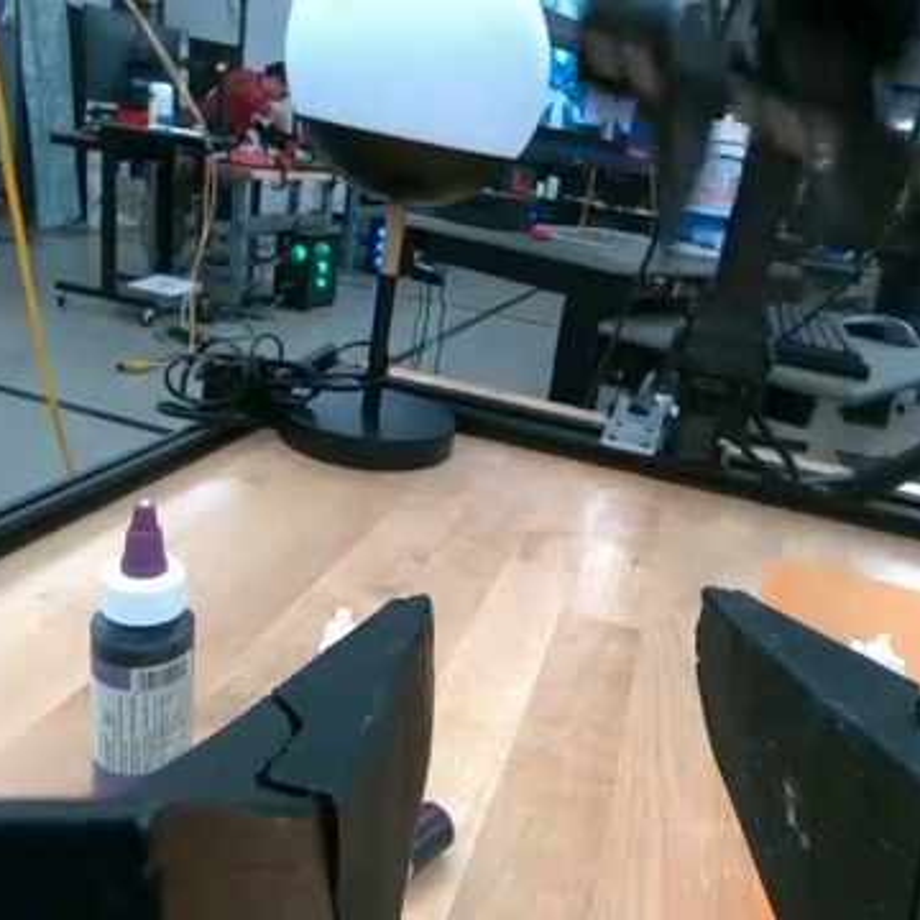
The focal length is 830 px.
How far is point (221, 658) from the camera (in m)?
0.404
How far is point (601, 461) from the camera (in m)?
0.765
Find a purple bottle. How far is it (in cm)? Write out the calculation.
Position in the image: (139, 670)
Endpoints: (90, 644), (195, 644)
Span in pixels = 195 − 90 = 105 px
Real span ≈ 3.4 cm
Depth = focal length × real span / span in pixels = 830 × 3.4 / 105 = 26.9 cm
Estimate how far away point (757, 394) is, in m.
0.742
